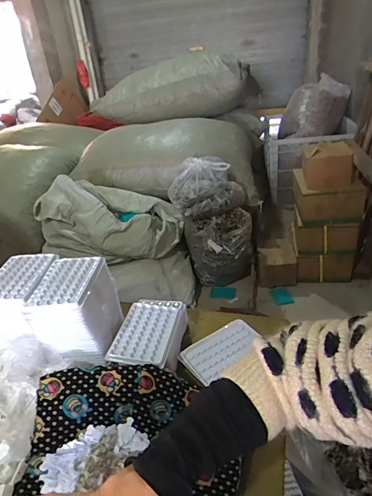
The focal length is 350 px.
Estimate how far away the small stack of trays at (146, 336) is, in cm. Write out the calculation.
Edge pixels: (106, 353), (179, 353)
Physical span ≈ 12.4 cm
Span in the image = 179 - 106 = 73 px
Distance = focal length · physical span / span in the image = 350 · 12.4 / 73 = 59.5 cm
